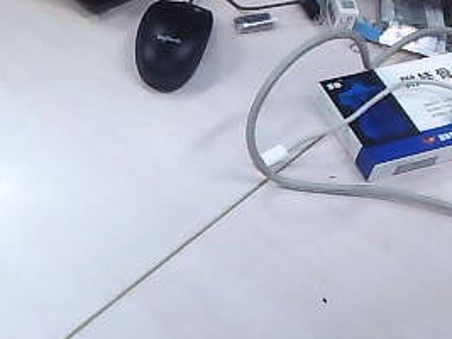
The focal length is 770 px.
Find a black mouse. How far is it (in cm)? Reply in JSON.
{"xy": [173, 29], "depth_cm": 65.3}
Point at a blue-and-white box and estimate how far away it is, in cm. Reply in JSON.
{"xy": [407, 131], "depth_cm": 62.1}
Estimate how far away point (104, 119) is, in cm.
63.0
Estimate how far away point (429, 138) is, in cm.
61.9
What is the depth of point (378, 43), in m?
0.714
